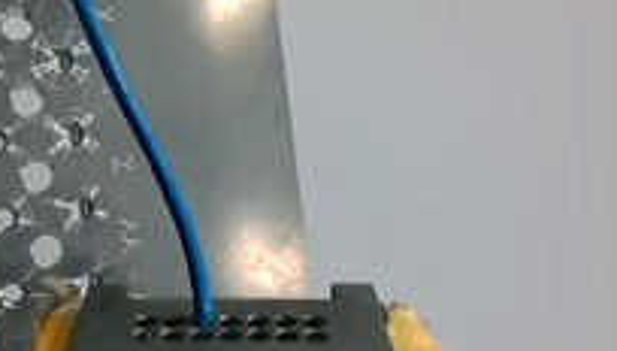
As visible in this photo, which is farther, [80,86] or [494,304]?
[494,304]

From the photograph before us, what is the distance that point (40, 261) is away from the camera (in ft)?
0.757

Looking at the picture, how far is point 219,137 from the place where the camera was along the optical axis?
250mm

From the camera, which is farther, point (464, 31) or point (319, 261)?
point (464, 31)

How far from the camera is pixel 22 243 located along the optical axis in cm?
23.0

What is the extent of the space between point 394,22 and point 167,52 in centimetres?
7.3

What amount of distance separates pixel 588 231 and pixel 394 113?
2.99 inches

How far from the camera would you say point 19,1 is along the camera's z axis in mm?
234

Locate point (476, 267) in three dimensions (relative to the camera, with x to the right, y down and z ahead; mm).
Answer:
(51, 29, 286)

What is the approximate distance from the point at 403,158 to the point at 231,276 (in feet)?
0.220

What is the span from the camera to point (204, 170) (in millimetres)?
247

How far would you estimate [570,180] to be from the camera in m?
0.299

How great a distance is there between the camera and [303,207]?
266 millimetres

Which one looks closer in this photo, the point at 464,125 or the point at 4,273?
the point at 4,273

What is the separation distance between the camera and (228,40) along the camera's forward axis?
0.828 feet

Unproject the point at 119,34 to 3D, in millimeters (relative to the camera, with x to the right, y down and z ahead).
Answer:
(-51, -38, 242)

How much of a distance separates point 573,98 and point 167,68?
0.437 feet
